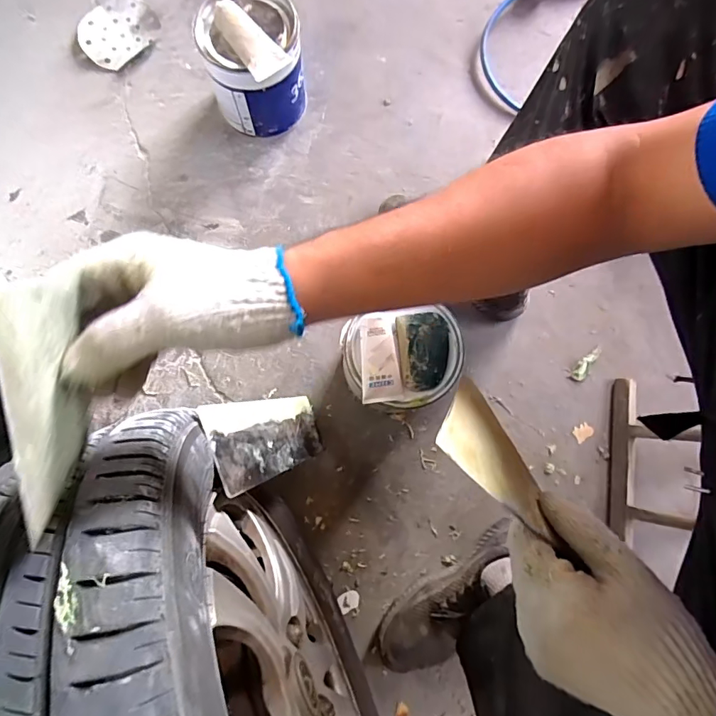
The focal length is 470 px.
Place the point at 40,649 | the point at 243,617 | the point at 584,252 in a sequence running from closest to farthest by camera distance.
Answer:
the point at 40,649, the point at 584,252, the point at 243,617

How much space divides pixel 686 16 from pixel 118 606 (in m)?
0.49

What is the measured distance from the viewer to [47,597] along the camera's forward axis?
23.1 cm

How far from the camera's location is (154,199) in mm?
772

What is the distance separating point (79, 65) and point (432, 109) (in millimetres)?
644

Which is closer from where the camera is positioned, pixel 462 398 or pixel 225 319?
pixel 225 319

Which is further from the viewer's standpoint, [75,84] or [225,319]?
[75,84]

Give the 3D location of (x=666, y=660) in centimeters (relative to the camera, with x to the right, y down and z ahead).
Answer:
(15.9, 15.5, 24.5)

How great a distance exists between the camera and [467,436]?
10.99 inches

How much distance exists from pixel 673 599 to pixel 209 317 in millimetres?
296

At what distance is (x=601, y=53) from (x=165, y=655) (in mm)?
481

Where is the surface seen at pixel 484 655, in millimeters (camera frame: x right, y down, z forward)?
(138, 324, 517)

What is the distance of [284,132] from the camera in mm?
792

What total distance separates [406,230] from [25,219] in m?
0.78

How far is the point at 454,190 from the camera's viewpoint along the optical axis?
0.924 ft

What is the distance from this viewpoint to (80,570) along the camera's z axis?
237 millimetres

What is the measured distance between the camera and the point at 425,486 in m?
0.71

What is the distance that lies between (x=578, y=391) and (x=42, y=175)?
3.163 feet

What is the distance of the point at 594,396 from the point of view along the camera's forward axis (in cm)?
74.8

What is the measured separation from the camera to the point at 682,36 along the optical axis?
310 mm

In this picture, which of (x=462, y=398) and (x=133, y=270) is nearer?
(x=133, y=270)

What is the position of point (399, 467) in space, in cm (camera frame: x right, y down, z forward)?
(6.4, 16.7, 71.5)

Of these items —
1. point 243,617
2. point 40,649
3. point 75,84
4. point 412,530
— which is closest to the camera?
point 40,649
